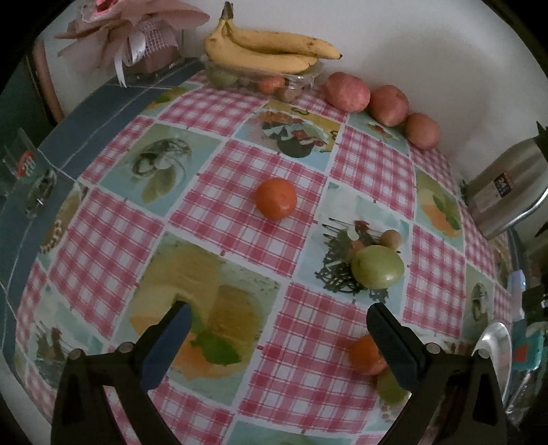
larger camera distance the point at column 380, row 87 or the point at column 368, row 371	The point at column 380, row 87.
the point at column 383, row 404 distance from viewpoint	13.9 cm.
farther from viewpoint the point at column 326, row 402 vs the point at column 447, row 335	The point at column 447, row 335.
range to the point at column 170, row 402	11.6 cm.
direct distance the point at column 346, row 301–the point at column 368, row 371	6.6 cm.
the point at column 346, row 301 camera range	17.5 cm.
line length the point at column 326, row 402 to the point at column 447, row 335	17.0 cm.
